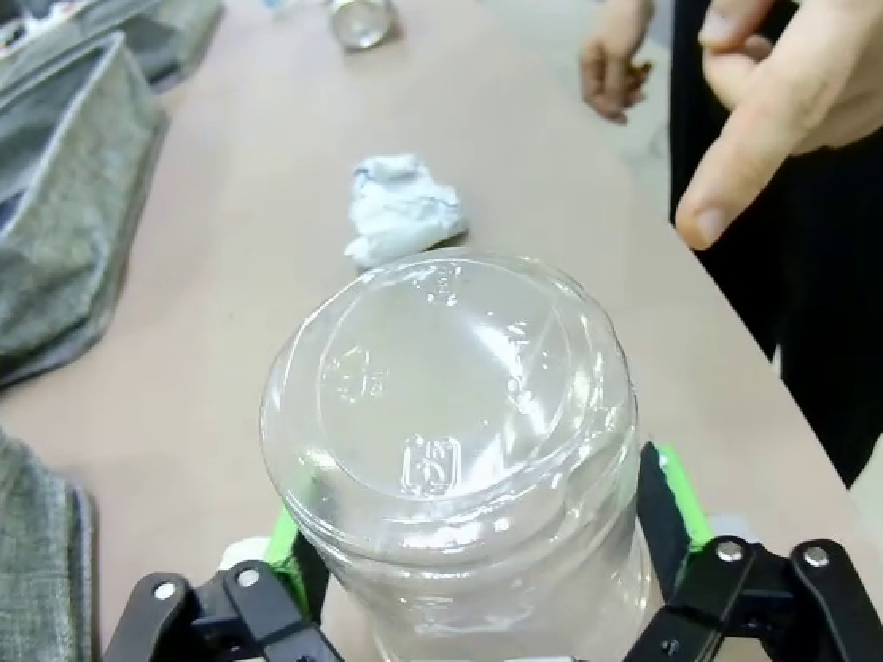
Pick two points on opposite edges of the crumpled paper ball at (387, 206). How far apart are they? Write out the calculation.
Physical size ≈ 4.5 cm
Edges: (351, 219), (447, 186)
Apparent size = √((447 − 351)² + (219 − 186)²) = 102 px
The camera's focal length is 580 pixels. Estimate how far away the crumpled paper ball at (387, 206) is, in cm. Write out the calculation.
Distance = focal length × physical size ÷ apparent size = 580 × 4.5 ÷ 102 = 25.6 cm
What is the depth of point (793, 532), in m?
0.155
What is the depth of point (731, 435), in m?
0.181
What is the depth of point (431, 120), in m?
0.341
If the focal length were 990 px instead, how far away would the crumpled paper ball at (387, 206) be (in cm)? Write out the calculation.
Distance = focal length × physical size ÷ apparent size = 990 × 4.5 ÷ 102 = 43.7 cm
